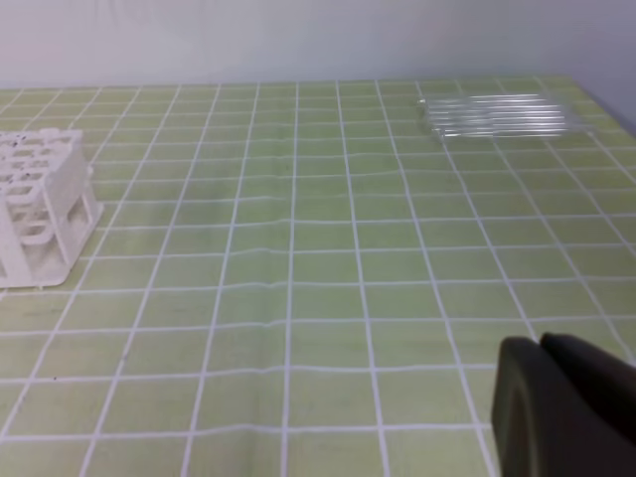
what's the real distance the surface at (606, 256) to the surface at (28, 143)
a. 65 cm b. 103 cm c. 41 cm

c

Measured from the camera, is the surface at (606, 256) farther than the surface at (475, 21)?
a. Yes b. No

b

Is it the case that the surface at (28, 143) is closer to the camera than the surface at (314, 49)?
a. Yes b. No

a

